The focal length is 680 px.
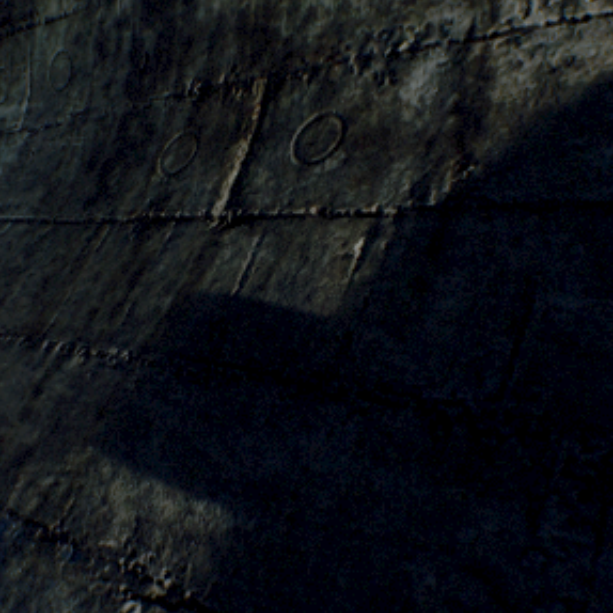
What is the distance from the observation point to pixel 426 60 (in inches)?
48.4

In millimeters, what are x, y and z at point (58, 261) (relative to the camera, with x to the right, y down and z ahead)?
(-594, -108, 1583)

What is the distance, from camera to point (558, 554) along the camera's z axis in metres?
0.74

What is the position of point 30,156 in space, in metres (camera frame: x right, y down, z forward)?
(-0.81, -0.44, 1.93)

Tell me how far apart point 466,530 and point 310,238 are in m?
0.58

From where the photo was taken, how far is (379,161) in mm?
1208

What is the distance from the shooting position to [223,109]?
1503 millimetres

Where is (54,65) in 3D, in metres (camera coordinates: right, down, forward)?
(-0.74, -0.71, 1.94)

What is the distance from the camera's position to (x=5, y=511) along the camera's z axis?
1.15 metres

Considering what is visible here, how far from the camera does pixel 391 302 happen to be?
104 centimetres

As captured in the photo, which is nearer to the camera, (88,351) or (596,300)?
(596,300)

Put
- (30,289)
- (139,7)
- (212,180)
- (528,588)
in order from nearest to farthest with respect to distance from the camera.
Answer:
(528,588) → (212,180) → (30,289) → (139,7)

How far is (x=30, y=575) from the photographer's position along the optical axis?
104 centimetres

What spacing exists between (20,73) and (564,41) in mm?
1637

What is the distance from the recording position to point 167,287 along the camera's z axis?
1325 millimetres

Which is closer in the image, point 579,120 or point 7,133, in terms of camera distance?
point 579,120

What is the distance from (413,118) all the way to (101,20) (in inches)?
41.6

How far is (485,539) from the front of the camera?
78cm

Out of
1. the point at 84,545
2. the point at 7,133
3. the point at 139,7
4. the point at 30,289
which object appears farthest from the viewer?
the point at 7,133

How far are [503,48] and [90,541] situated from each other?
103cm

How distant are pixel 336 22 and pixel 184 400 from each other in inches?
32.0

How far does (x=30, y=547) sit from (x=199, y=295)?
1.68 ft
